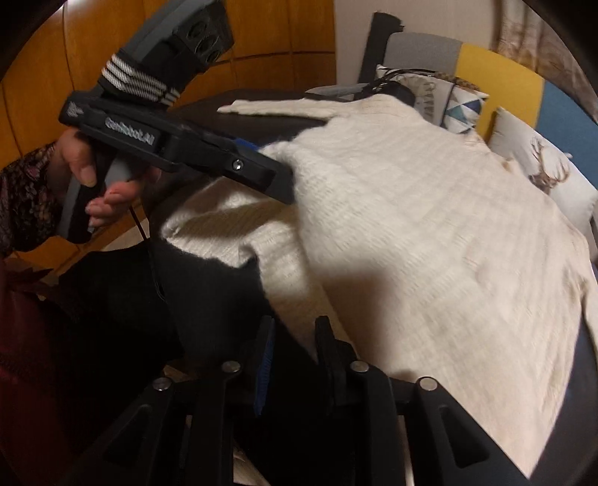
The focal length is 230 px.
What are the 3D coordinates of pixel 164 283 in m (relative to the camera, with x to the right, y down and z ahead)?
(-0.098, 0.017, 0.154)

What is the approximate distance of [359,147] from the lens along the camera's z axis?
244 mm

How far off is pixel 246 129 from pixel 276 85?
39.38 inches

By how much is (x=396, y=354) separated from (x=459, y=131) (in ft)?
2.821

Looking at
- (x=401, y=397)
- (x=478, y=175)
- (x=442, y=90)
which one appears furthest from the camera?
(x=442, y=90)

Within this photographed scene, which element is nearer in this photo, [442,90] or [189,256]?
[189,256]

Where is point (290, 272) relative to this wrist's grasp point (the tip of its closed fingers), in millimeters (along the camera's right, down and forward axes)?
(-3, -30, 15)

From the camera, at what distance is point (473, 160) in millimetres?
253

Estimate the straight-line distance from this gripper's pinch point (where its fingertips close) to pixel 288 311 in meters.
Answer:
0.009

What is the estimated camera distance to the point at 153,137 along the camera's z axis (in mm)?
75

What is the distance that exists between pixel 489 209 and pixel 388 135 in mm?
176

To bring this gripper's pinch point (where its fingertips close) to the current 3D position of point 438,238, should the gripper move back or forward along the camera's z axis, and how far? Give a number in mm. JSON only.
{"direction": "forward", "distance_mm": 25}

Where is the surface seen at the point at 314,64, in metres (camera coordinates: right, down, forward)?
(0.124, -1.225, 1.043)

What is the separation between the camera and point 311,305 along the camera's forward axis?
132mm

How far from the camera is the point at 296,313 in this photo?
0.132 m

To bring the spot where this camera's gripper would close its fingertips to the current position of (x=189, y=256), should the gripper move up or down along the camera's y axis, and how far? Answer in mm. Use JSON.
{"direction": "up", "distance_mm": 40}

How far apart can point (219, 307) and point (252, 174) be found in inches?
3.27

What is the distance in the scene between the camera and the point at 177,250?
0.172 m

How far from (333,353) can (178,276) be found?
0.417 feet

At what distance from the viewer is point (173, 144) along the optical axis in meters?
0.079

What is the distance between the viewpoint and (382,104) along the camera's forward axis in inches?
13.16

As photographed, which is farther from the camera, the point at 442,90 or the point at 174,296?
the point at 442,90

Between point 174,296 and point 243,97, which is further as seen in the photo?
point 243,97

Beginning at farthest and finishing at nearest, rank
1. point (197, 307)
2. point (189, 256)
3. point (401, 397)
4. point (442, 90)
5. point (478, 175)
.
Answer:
1. point (442, 90)
2. point (478, 175)
3. point (189, 256)
4. point (197, 307)
5. point (401, 397)

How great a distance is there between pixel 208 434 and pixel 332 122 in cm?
35.4

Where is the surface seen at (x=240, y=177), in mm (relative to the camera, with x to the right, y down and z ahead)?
(-27, -41, 107)

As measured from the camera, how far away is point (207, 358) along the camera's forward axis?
119 millimetres
